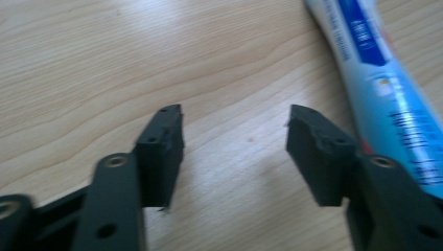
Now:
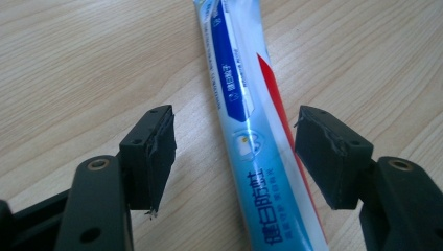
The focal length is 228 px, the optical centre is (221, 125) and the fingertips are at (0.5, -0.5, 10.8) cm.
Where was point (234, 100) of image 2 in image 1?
[368, 48]
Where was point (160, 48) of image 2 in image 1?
[269, 22]
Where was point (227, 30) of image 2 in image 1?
out of view
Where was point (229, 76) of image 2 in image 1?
[360, 29]
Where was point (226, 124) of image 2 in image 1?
[356, 73]
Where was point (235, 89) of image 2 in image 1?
[370, 39]
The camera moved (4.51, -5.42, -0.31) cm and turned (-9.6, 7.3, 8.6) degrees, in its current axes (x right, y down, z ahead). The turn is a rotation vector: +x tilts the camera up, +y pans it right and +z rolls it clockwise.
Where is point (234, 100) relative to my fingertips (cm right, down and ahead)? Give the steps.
Same point in image 1: (368, 48)
Lens distortion: small
Without the rotation = (368, 48) rotated by (9.6, -7.3, -8.6) degrees = (324, -10)
Shift in y = -10 - 100 = -110 px
Pixels from centre = -10 - 125 = -135 px
Depth = (focal length * move down - pixels from centre * move ahead) / shift = (228 * (-5.42) - (-135) * (-0.31)) / (-110) = (-1235.76 - 41.85) / (-110) = -1277.61 / (-110) = 11.6 cm
Right of the camera = (x - centre x) * depth / focal length = (234 - 221) * 11.6 / 228 = 0.7 cm
Down from the camera = (y - centre y) * depth / focal length = (100 - 125) * 11.6 / 228 = -1.3 cm
Offset = (right, down, depth) - fingertips = (0.7, -1.3, 11.6) - (0.5, -0.5, 10.8) = (0.2, -0.8, 0.8) cm
Between the fingers? maybe
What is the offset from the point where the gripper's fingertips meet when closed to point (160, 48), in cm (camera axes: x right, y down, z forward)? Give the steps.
Same point in image 1: (269, 22)
Lens distortion: small
Without the rotation = (269, 22) rotated by (9.6, -7.3, -8.6) degrees = (222, -31)
Shift in y = -31 - 48 = -79 px
Pixels from centre = -31 - 125 = -156 px
Depth = (focal length * move down - pixels from centre * move ahead) / shift = (228 * (-5.42) - (-156) * (-0.31)) / (-79) = (-1235.76 - 48.36) / (-79) = -1284.12 / (-79) = 16.3 cm
Right of the camera = (x - centre x) * depth / focal length = (160 - 221) * 16.3 / 228 = -4.4 cm
Down from the camera = (y - centre y) * depth / focal length = (48 - 125) * 16.3 / 228 = -5.5 cm
Offset = (right, down, depth) - fingertips = (-4.4, -5.5, 16.3) - (0.5, -0.5, 10.8) = (-4.9, -5.0, 5.5) cm
Between the fingers? no
